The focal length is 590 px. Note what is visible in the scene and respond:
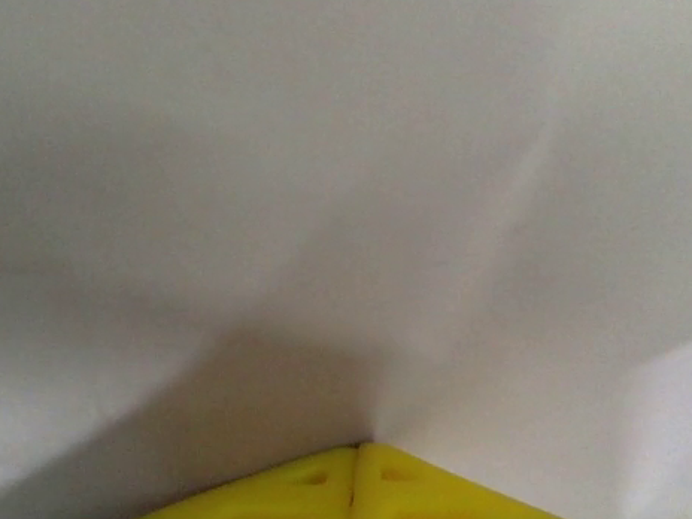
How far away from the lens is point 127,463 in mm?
66

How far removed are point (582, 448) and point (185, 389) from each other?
0.09 meters

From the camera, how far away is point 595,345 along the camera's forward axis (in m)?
0.10

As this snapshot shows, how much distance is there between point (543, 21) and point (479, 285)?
0.113ft

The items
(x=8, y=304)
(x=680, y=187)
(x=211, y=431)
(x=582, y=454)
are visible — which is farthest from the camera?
(x=582, y=454)

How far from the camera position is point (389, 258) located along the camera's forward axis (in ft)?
0.23

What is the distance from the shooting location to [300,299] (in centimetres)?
6.6

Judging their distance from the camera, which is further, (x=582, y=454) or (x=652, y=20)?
(x=582, y=454)

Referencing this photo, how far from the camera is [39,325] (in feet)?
0.17

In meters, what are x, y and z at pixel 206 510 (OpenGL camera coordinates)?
(-0.017, -0.030, -0.070)

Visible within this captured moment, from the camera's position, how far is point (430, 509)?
0.236ft

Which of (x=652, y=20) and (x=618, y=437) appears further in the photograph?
(x=618, y=437)

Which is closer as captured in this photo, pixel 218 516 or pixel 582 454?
pixel 218 516

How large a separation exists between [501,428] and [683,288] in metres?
0.04

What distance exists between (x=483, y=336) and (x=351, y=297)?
0.090 feet

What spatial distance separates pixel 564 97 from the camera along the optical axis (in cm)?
7.1

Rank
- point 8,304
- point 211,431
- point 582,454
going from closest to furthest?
1. point 8,304
2. point 211,431
3. point 582,454

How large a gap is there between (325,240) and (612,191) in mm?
46

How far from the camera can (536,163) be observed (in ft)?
0.24

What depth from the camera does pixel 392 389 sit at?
0.08 metres

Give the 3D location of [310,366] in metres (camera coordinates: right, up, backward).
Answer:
(-0.004, -0.013, -0.073)

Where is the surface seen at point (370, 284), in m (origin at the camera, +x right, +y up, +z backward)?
(0.003, -0.003, -0.071)

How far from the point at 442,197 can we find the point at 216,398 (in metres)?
0.04
